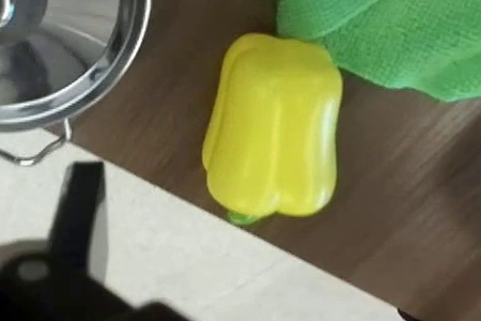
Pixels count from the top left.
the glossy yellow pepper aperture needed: 4.4 centimetres
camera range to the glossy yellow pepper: 25.2 centimetres
